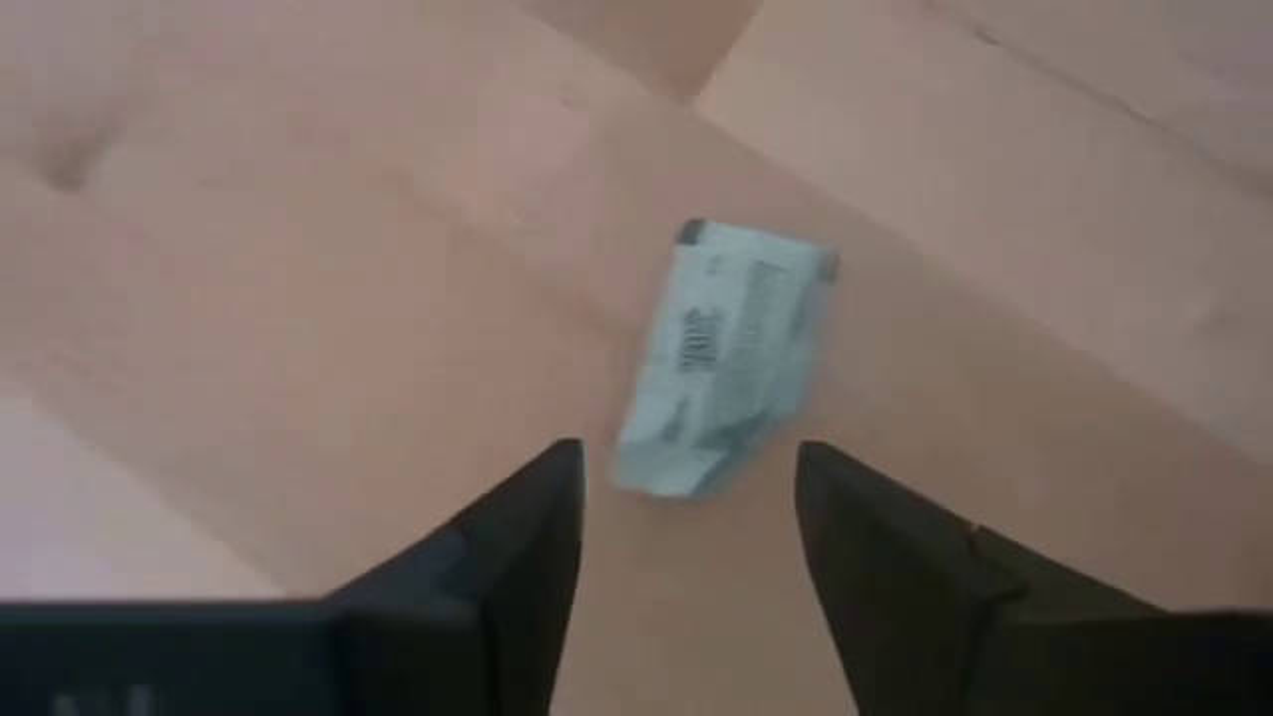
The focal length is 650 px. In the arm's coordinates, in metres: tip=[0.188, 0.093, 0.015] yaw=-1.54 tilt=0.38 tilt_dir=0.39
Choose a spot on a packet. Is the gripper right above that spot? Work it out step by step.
Packet: at (721, 358)
Spot straight below the gripper: (704, 444)
Error right in the picture ≈ 0.004 m
Error up in the picture ≈ 0.018 m
Picture right, in the arm's axes = (cos(yaw), sin(yaw)) = (cos(-1.54), sin(-1.54)) = (0.031, -1.000)
Picture up, in the arm's axes = (-sin(yaw), cos(yaw)) = (1.000, 0.031)
Move = error right × picture right + error up × picture up = 0.004 × (0.031, -1.000) + 0.018 × (1.000, 0.031) = (0.018, -0.003) m
New position = tip + move = (0.188, 0.093) + (0.018, -0.003) = (0.206, 0.090) m
Distance to move = √(0.018² + (-0.003)²) = 0.018 m
Lined up (within 0.02 m)? 0.018 < 0.02, so yes
